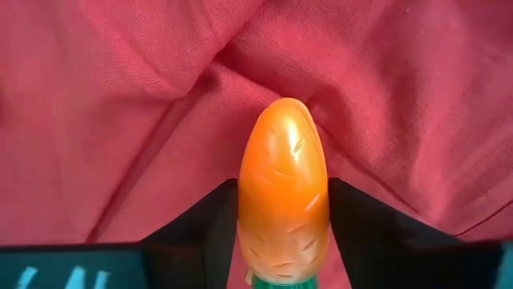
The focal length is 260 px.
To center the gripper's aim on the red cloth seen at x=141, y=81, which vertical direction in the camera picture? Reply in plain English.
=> Up, toward the red cloth.
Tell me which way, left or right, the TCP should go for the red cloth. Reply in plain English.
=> From what I can see, left.
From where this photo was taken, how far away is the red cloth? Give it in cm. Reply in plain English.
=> Close to 9.2 centimetres.
